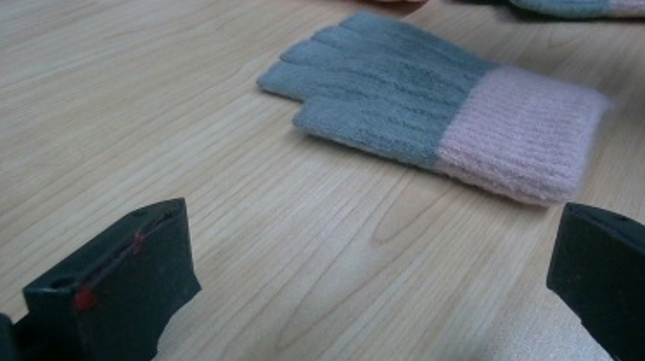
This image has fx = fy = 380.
the pinkish ribbed cuff at 519,133 depth (cm):
15.2
the pinkish ribbed cuff at 519,133 span across (cm):
5.2
